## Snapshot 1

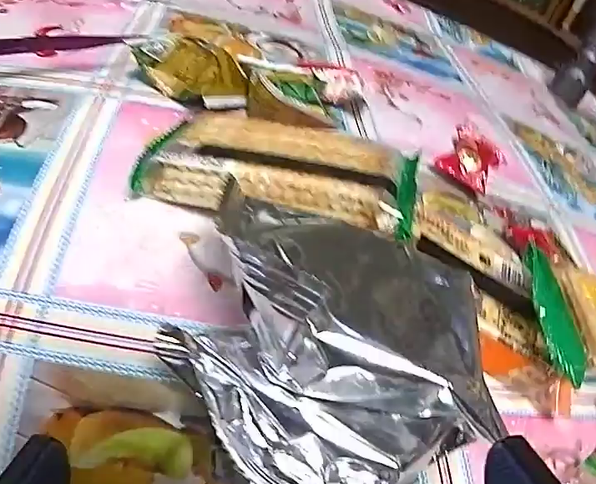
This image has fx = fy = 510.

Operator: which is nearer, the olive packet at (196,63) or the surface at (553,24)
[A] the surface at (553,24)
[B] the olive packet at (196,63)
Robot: [B] the olive packet at (196,63)
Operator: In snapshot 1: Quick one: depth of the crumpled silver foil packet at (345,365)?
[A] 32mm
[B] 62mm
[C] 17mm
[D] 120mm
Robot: [D] 120mm
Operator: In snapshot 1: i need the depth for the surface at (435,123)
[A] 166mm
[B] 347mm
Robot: [B] 347mm
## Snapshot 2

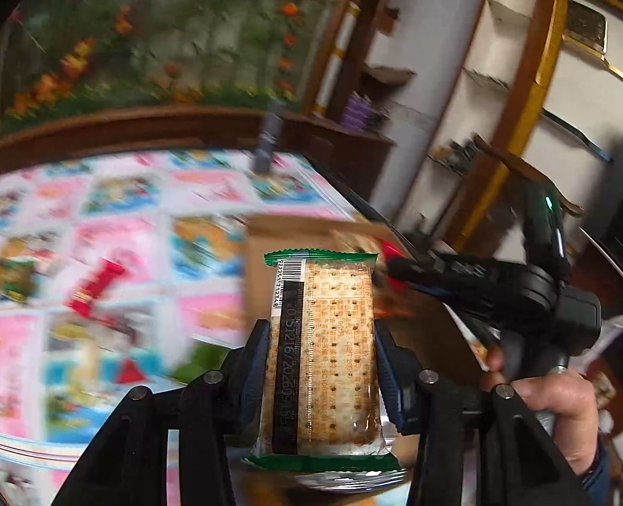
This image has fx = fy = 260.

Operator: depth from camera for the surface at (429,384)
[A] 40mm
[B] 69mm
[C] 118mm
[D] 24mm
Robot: [B] 69mm
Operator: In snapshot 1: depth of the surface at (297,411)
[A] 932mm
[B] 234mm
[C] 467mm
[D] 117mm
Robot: [D] 117mm
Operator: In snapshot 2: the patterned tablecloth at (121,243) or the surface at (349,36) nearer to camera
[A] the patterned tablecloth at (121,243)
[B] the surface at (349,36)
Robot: [A] the patterned tablecloth at (121,243)
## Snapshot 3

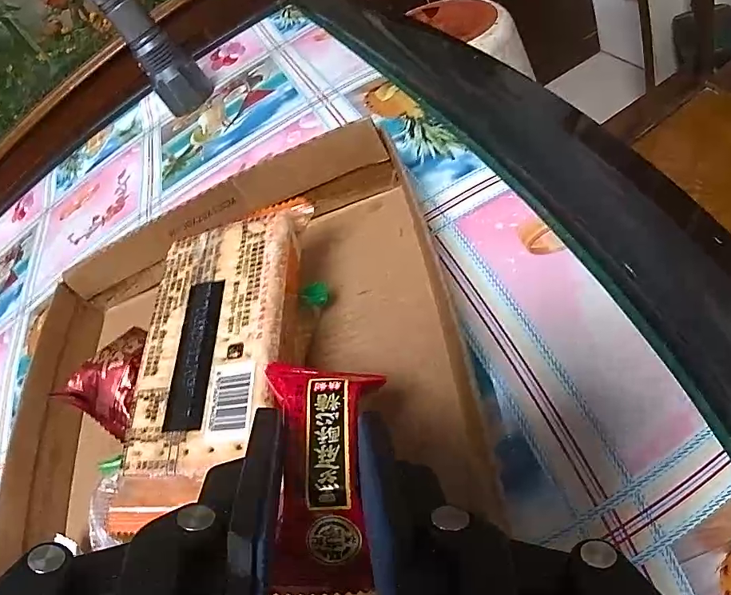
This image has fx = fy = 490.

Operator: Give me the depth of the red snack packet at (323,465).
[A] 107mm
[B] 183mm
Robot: [A] 107mm
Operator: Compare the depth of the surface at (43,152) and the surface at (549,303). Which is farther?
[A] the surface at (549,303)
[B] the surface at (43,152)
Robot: [B] the surface at (43,152)
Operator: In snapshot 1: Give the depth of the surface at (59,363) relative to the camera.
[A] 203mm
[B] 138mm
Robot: [B] 138mm
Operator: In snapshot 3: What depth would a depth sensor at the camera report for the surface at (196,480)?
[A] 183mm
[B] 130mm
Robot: [B] 130mm
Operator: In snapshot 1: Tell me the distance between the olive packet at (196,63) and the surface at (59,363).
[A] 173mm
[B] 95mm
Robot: [A] 173mm
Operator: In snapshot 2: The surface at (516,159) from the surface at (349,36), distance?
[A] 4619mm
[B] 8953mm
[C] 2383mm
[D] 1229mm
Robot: [D] 1229mm
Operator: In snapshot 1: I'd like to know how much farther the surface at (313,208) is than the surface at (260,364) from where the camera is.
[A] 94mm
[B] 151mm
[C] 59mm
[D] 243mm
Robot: [C] 59mm
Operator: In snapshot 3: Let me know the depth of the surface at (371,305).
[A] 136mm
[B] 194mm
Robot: [B] 194mm
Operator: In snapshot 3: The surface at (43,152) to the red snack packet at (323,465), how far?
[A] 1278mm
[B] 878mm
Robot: [A] 1278mm
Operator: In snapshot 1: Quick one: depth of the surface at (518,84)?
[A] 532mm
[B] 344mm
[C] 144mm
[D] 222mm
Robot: [A] 532mm
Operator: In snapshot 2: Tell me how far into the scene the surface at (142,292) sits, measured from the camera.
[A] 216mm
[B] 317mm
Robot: [A] 216mm
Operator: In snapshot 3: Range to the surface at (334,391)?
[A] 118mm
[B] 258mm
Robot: [A] 118mm
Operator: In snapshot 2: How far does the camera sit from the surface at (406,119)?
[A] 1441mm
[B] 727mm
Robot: [A] 1441mm
